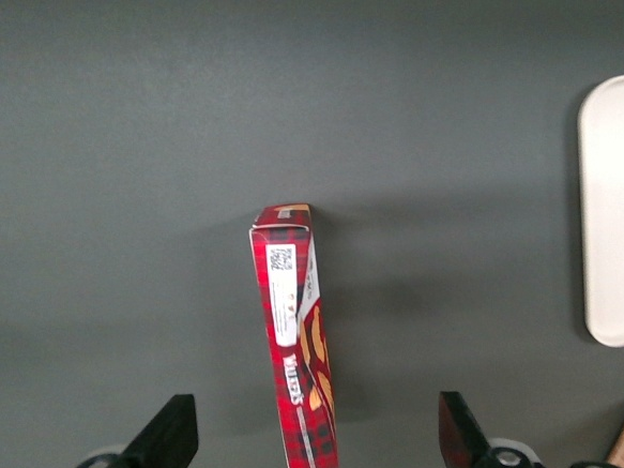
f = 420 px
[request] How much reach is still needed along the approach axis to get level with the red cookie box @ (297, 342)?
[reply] About 13.3 centimetres.
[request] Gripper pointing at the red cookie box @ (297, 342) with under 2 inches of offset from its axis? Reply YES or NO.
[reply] YES.
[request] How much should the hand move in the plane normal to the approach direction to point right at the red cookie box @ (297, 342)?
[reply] 2.2 centimetres to the left, 2.7 centimetres down.
